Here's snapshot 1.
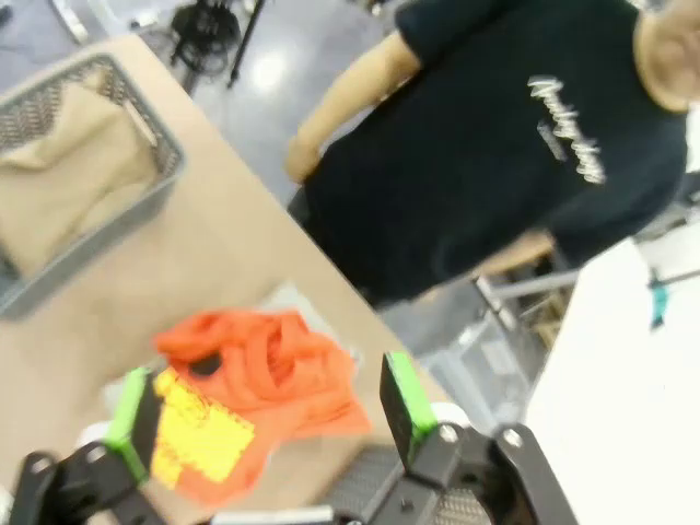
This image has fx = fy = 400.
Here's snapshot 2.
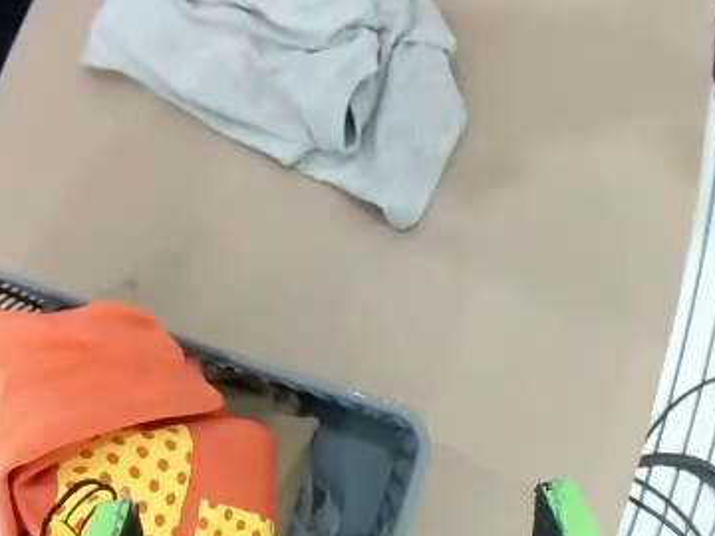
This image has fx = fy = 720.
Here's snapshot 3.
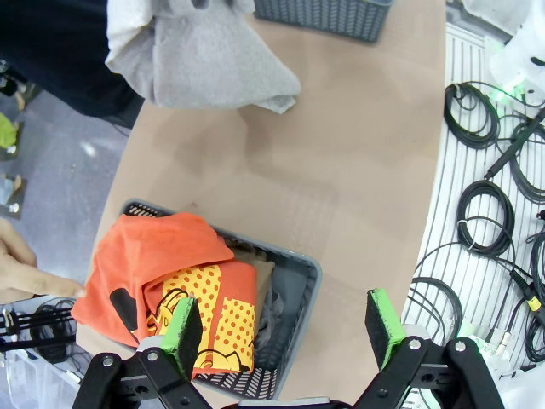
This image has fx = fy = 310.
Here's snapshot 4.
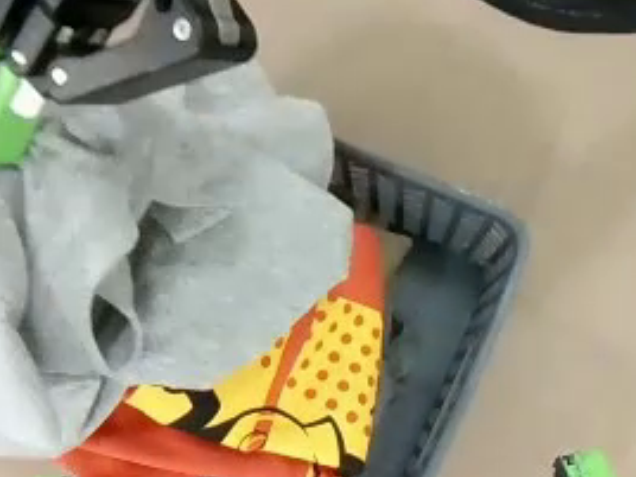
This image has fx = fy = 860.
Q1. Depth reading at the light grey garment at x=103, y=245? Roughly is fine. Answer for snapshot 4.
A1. around 281 millimeters

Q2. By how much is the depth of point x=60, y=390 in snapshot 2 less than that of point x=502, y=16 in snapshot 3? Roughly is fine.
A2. 1134 millimeters

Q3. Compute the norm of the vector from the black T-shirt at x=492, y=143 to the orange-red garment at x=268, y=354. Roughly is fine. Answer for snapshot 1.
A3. around 383 millimeters

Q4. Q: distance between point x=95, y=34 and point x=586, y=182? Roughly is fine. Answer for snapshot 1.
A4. around 1978 millimeters

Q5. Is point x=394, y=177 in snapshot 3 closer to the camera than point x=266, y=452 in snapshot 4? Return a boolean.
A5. false

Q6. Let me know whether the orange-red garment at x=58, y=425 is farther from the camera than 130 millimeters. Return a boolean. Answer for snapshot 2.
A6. true

